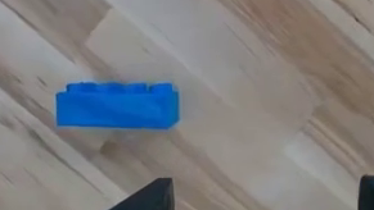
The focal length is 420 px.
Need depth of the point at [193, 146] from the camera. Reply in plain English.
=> The depth is 11 inches.
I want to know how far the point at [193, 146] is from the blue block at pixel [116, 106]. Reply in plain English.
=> Somewhere around 2 inches.
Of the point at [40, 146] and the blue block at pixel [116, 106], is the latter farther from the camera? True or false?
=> False.
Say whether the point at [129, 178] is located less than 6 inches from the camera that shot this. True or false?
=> False.
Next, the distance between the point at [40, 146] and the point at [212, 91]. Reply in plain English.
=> Looks like 5 inches.
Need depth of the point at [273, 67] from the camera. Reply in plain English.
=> Roughly 10 inches from the viewpoint.
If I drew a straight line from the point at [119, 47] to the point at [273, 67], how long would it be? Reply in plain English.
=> Approximately 4 inches.
